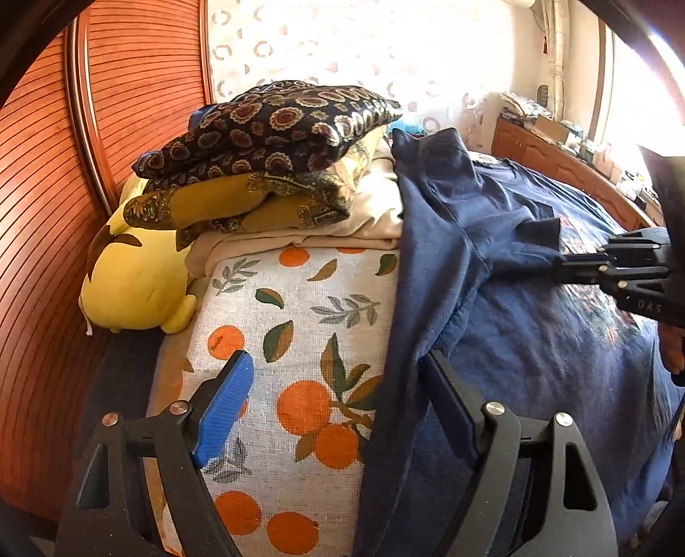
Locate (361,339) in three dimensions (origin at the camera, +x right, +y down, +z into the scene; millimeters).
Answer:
(13, 25, 131)

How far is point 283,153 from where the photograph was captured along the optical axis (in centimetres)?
11.6

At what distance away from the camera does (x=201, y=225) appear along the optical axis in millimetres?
167

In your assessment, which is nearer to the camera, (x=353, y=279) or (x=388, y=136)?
(x=353, y=279)

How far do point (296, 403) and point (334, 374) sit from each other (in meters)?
0.02

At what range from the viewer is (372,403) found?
0.11 meters

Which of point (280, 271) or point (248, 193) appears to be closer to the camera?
point (248, 193)

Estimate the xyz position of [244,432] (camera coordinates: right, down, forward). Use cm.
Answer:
(-3.9, 6.1, 9.6)

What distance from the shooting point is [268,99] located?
4.17 inches

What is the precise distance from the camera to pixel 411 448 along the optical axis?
0.09m

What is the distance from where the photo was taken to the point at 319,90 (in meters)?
0.12

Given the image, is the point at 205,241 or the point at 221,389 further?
the point at 205,241

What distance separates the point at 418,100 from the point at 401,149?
1838mm

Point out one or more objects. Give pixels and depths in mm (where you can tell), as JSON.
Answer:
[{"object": "slatted wooden headboard", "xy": [43, 214]}, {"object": "shirt", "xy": [534, 342], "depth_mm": 122}, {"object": "yellow plush toy", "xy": [132, 279], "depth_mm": 304}, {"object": "orange-print sheet", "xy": [299, 325], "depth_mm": 136}, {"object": "wooden cabinet", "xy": [569, 171]}]

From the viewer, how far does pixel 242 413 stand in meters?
0.10

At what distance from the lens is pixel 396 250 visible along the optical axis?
0.18 meters

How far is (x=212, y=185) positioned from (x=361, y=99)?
4.20 inches

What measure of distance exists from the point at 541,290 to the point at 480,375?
0.09m
